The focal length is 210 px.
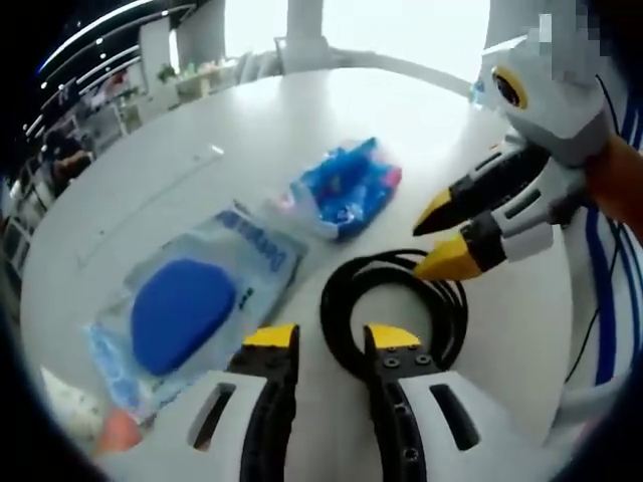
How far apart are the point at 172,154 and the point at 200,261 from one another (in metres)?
0.297

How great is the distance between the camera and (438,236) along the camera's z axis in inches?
7.77

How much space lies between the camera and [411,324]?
5.58 inches

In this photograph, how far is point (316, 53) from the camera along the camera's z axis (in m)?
0.966

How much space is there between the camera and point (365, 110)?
43.4 centimetres

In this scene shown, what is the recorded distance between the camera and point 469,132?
17.75 inches

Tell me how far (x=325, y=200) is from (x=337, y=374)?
145 millimetres

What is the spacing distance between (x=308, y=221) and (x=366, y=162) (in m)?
0.104

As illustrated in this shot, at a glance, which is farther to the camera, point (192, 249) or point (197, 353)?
point (192, 249)

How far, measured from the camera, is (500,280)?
0.539ft

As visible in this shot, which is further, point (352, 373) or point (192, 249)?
point (192, 249)

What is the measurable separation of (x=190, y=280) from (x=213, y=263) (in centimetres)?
2.4

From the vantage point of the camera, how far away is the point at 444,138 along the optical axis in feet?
1.241

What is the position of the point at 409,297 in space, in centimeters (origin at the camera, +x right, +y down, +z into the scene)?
(6.3, 4.9, 15.6)

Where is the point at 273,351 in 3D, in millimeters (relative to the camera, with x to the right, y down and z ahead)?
(-24, 49, 79)

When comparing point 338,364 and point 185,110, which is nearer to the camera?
point 338,364

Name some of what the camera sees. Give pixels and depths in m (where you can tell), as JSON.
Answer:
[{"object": "clear plastic pouch", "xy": [196, 301]}, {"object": "coiled black cable", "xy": [397, 306]}, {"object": "white round table", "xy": [251, 131], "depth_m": 0.338}]

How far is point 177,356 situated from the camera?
10.3 cm
